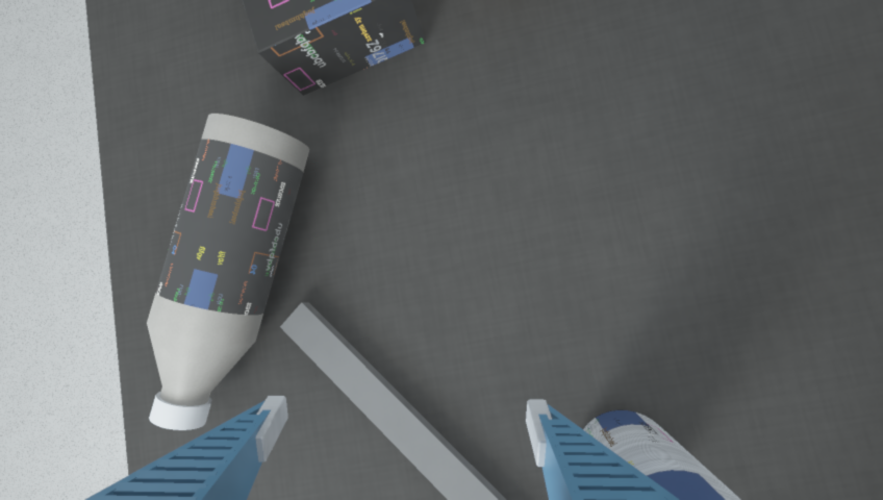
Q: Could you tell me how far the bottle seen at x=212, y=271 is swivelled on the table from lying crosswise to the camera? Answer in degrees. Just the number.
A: 75
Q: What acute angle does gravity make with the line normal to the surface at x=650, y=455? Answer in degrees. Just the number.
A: 90
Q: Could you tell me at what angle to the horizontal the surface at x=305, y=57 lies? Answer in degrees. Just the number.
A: 90
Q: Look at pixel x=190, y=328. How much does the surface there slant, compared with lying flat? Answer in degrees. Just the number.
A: 21
